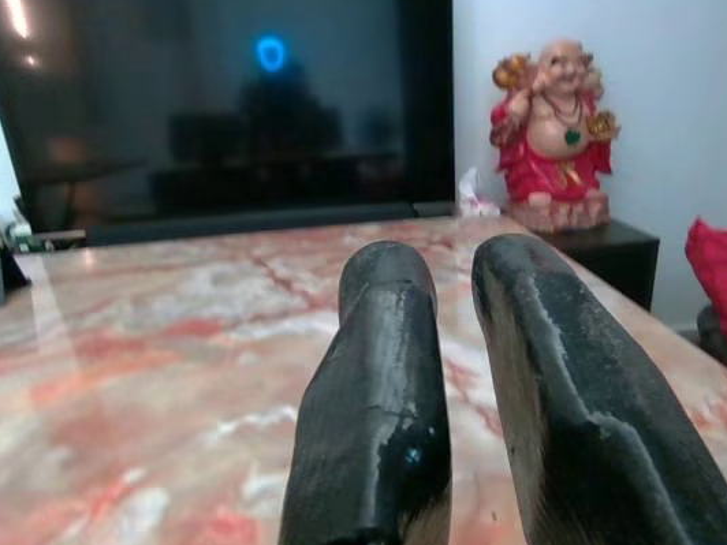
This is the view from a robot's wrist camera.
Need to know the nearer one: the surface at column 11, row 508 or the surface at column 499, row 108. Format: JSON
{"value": "surface at column 11, row 508"}

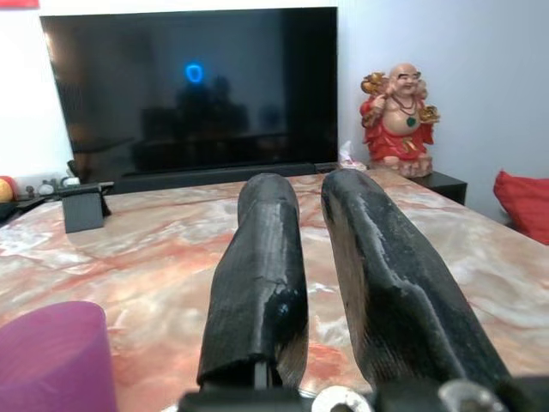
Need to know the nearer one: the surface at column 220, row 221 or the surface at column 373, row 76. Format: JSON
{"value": "surface at column 220, row 221"}

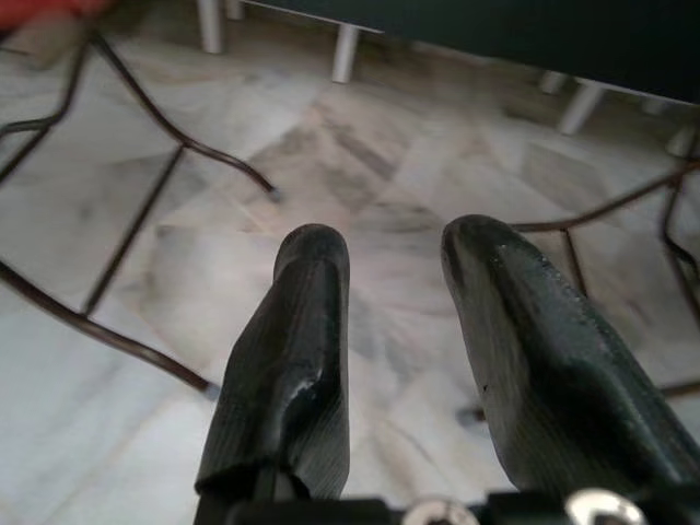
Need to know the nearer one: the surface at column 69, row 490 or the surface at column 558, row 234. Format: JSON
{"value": "surface at column 69, row 490"}

